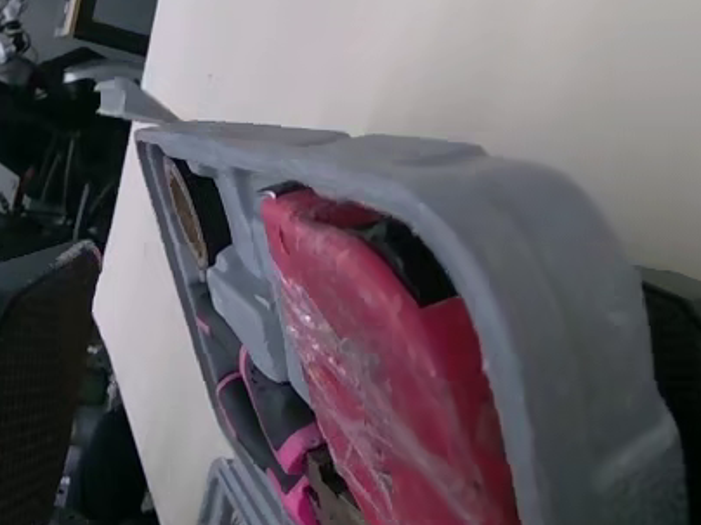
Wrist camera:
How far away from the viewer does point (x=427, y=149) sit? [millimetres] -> 75 millimetres
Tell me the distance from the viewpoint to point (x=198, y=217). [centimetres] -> 15.7 centimetres
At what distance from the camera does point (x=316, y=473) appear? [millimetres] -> 148 millimetres
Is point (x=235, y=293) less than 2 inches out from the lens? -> no
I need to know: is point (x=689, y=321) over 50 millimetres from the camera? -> yes
